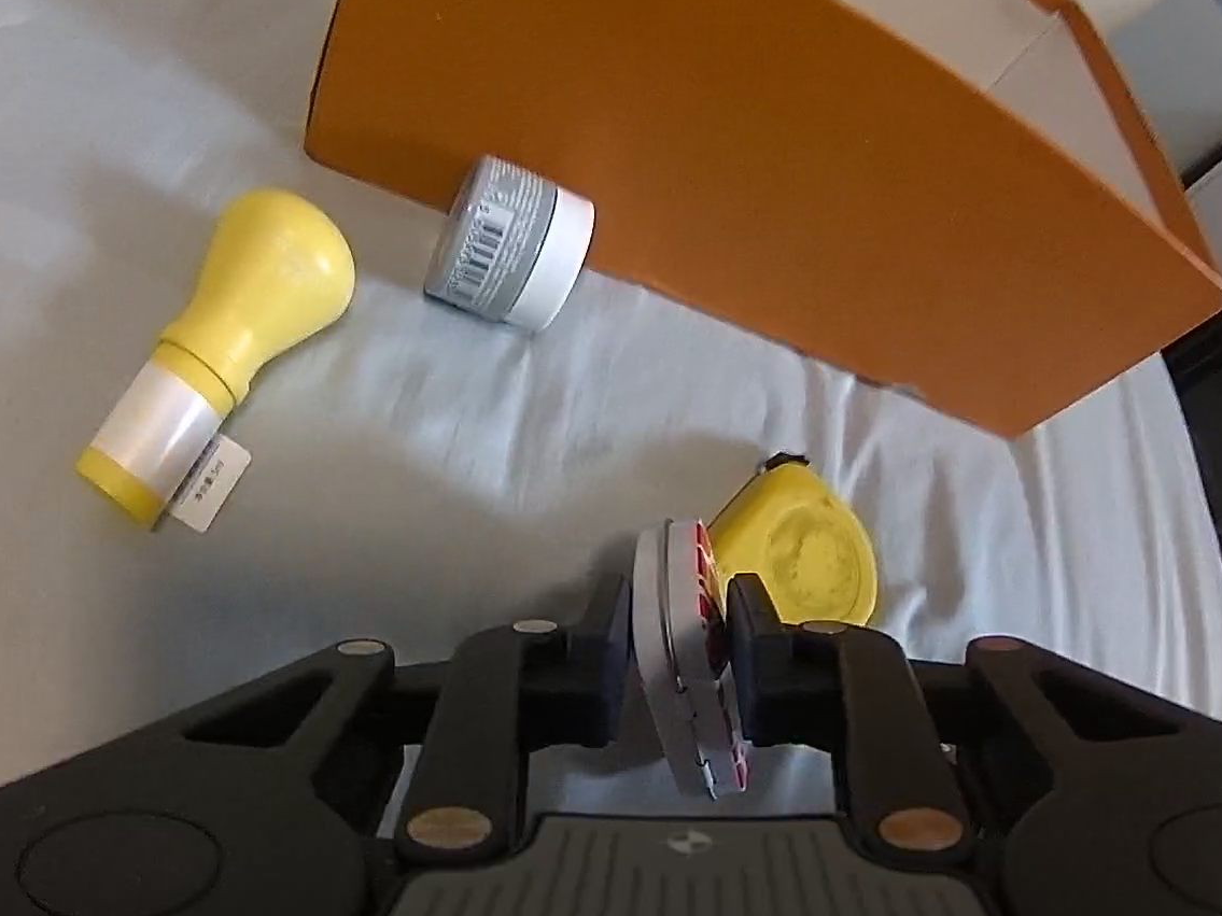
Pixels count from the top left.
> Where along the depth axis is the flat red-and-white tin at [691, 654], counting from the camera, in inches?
~4.8 inches.
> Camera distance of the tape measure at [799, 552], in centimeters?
~21.2 centimeters.
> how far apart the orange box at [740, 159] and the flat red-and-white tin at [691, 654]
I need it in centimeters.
~13.8 centimeters.
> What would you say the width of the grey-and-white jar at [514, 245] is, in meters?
~0.037 meters.
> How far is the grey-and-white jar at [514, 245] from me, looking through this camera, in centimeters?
~19.9 centimeters.
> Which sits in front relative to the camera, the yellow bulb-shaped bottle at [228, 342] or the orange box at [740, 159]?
The yellow bulb-shaped bottle.
